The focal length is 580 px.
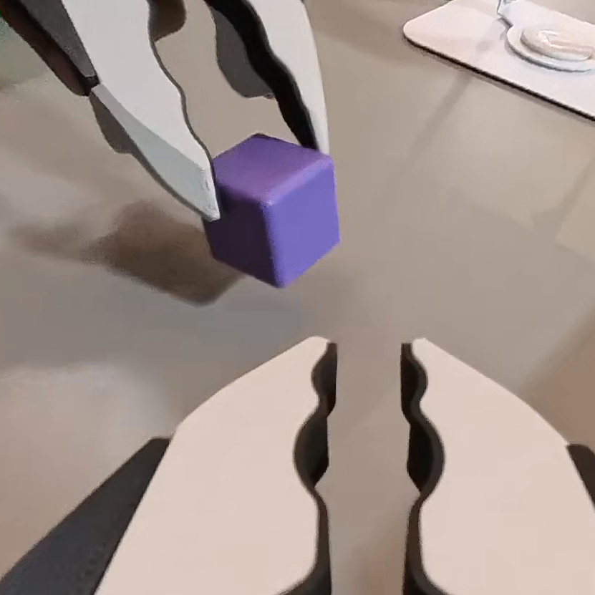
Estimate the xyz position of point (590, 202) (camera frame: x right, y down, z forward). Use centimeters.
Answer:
(18.4, -5.7, 34.8)

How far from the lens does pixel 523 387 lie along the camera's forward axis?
244 millimetres

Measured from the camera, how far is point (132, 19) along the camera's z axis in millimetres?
210

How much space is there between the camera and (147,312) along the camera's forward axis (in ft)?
0.89

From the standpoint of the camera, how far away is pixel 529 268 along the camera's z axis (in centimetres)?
30.2

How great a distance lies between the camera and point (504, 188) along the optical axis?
35.6 centimetres

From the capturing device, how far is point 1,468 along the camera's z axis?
216 millimetres

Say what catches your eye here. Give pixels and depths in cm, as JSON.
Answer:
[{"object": "grey table", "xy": [502, 271], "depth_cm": 30.0}, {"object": "white stand", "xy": [555, 48], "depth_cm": 47.8}, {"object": "cube", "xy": [276, 219], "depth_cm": 22.2}]

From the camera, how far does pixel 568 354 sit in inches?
10.16

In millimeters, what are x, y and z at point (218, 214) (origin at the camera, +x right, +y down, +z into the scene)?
(-27, -29, 228)

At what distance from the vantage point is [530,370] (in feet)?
0.82

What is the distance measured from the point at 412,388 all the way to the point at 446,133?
320 millimetres
